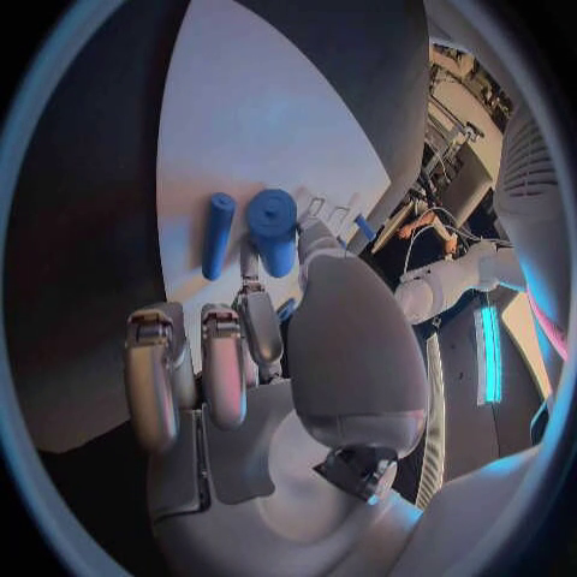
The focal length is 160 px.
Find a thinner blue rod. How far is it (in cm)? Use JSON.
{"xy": [216, 236], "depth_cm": 8.3}
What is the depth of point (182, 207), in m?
0.07
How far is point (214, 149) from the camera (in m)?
0.07
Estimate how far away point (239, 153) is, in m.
0.07
